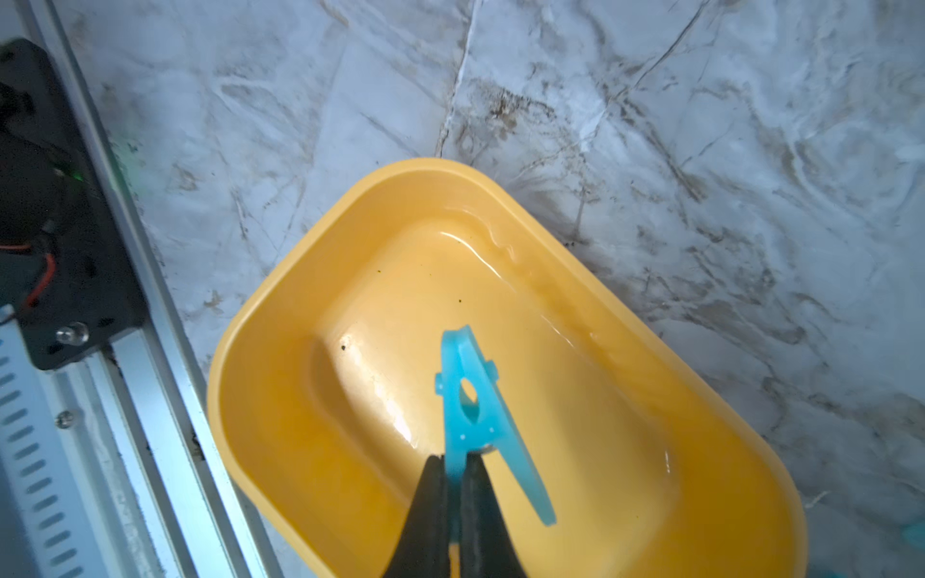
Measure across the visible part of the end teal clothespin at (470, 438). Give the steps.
Physical size ≈ 2.0 cm
Edges: (445, 449), (513, 422)
Size in the image = √((513 − 445)² + (449 − 422)²) = 73 px
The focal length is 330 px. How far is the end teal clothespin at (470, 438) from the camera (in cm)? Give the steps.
Depth = focal length × physical size / size in the image = 330 × 2.0 / 73 = 9.0 cm
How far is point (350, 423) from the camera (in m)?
0.199
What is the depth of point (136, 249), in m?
0.213
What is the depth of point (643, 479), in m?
0.193
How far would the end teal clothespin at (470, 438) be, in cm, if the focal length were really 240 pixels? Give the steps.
Depth = focal length × physical size / size in the image = 240 × 2.0 / 73 = 6.6 cm
